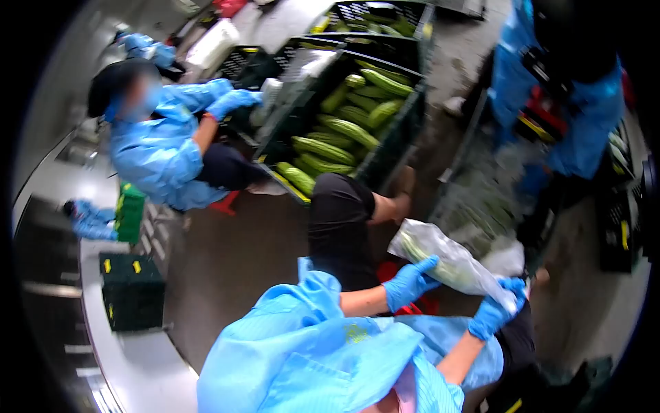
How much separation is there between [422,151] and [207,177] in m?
0.86

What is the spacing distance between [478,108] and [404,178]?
1.312 ft

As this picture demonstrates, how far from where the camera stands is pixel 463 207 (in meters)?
0.66

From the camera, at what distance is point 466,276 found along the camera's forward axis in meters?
0.38

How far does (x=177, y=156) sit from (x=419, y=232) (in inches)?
29.17

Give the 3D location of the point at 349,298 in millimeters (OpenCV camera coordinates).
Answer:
(29, 179, 398)

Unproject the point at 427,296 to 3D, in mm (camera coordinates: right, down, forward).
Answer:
(345, 324, 688)

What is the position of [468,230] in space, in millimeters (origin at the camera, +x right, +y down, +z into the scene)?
(479, 79, 653)

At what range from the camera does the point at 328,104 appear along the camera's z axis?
0.82 meters

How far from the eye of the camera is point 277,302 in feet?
0.96

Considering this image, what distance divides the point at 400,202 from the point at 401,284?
0.35 m

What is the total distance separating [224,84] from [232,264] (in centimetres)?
112.8

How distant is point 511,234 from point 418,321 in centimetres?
48.9

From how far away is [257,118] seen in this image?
94.9cm

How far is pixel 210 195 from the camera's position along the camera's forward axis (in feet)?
2.33

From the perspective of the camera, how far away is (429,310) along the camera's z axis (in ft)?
1.99

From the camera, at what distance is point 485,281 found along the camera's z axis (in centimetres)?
34.9

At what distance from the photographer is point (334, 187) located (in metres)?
0.46
